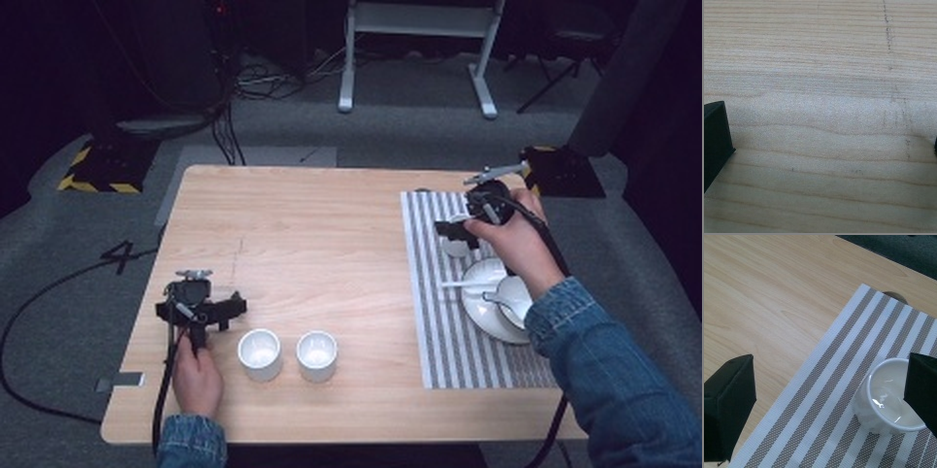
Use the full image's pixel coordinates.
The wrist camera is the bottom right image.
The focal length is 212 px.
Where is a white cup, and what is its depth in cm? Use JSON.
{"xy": [886, 405], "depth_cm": 22.3}
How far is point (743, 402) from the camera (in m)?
0.08
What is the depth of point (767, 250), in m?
0.34
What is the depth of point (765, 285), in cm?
31.3
